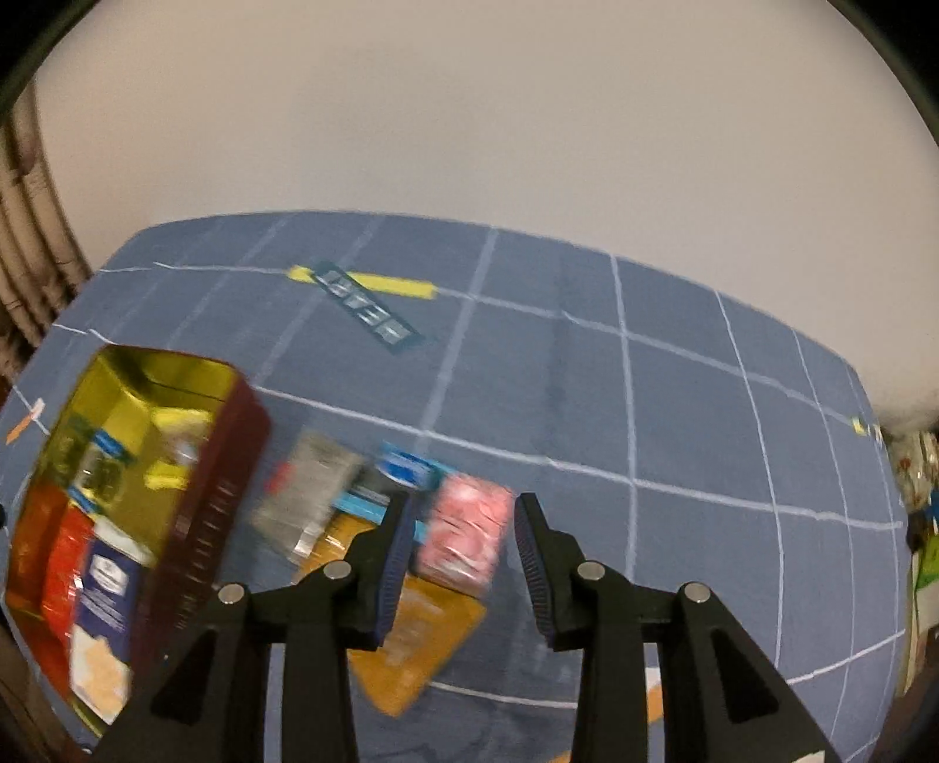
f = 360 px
Taking depth into account, the grey packet @ x=310, y=487 and the blue packet @ x=410, y=466 are 48 mm apart.
In the comparison between the orange packet @ x=410, y=645 and the pink packet @ x=463, y=534, the closer to the camera is the orange packet.
As the crow flies, the orange packet @ x=410, y=645 to the pink packet @ x=463, y=534 is 52 mm.
The grey packet @ x=310, y=487 sits 152 mm from the camera.
The true width of the pink packet @ x=463, y=534 is 34 mm.
The camera sees the blue packet @ x=410, y=466 at a depth of 164 mm.
